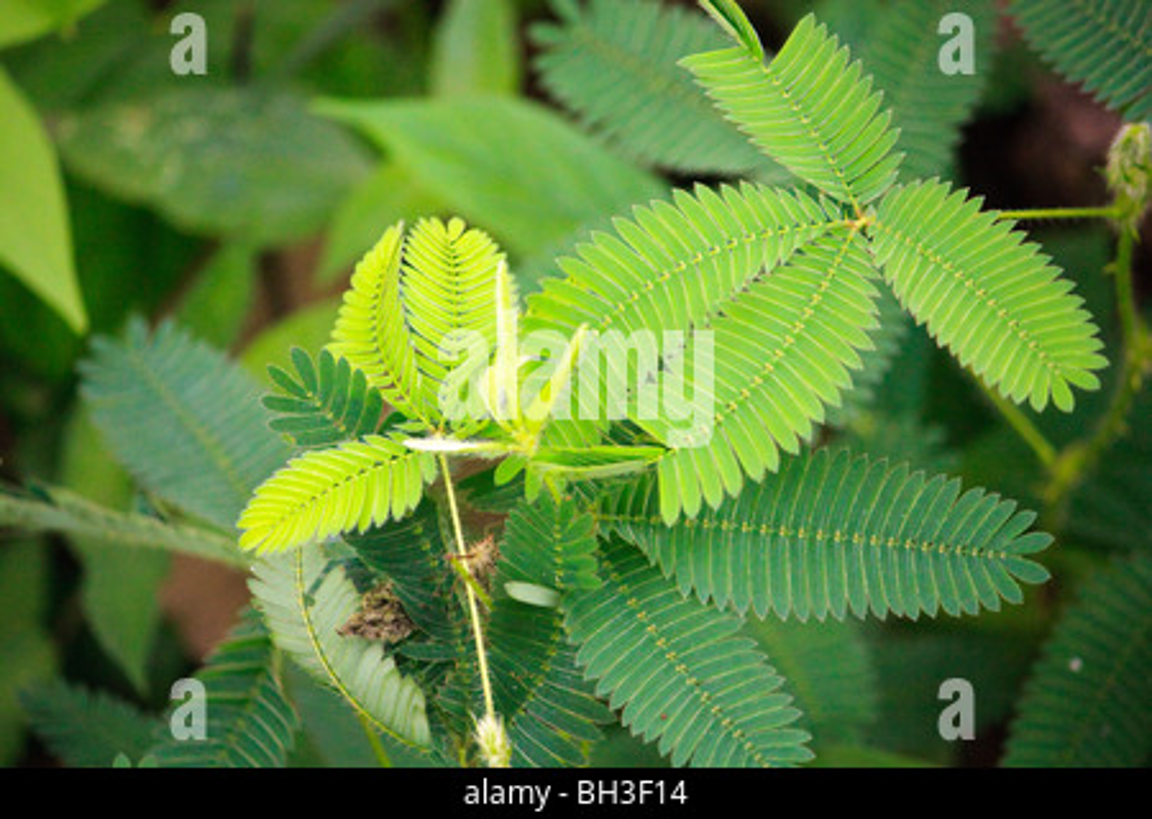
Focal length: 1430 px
Q: Tell me how long the green leaflet at pixel column 843, row 543 is, end to end. Answer in m. Tell me briefly.
A: Approximately 0.053 m.
Q: From this vantage point, how far off is the plant stem at pixel column 472, row 595? Answer in m. Tell me briefly.
A: Looks like 0.172 m.
Q: How much is the width of the green leaflet at pixel column 843, row 543? Answer in m. Tell me briefly.
A: About 0.019 m across.
Q: Please determine how far apart the green leaflet at pixel column 843, row 543 and the plant stem at pixel column 472, row 595 are. Answer in m. Tell me briefly.
A: Straight line: 0.045 m.
Q: What's the overall length of the plant stem at pixel column 472, row 595? Answer in m. Tell me briefly.
A: Around 0.032 m long.
